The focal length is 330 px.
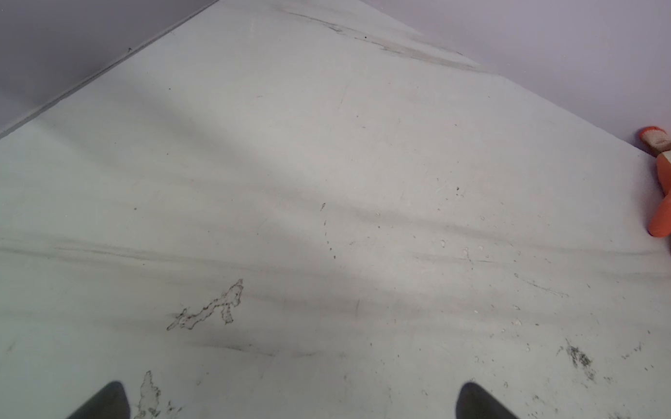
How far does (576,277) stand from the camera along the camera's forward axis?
11.46 inches

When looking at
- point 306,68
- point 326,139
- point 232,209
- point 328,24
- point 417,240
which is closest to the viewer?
point 232,209

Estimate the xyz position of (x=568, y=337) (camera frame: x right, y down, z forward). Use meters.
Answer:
(0.165, 0.086, 0.255)

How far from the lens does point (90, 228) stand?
0.181m

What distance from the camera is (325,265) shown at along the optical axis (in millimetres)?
221

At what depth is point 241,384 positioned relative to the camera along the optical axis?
167 millimetres

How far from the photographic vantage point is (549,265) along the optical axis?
0.289 metres

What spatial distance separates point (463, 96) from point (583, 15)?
152 millimetres

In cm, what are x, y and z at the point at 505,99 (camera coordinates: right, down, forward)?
(19.6, -12.0, 41.4)

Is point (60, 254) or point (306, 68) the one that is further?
point (306, 68)

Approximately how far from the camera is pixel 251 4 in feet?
1.188

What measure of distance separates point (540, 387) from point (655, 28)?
0.385 meters

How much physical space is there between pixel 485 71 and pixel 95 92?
42.7cm

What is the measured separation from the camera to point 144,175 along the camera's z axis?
211 mm

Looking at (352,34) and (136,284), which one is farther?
(352,34)

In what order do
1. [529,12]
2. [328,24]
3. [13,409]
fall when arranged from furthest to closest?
[529,12]
[328,24]
[13,409]

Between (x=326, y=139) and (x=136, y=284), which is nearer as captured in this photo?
(x=136, y=284)

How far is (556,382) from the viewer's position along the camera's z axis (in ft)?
0.762

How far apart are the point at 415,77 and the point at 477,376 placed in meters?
0.288

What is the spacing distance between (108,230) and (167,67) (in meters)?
0.155

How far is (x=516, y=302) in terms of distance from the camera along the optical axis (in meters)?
0.257

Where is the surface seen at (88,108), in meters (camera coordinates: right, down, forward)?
(-0.184, -0.070, 0.224)

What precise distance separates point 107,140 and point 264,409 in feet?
0.646
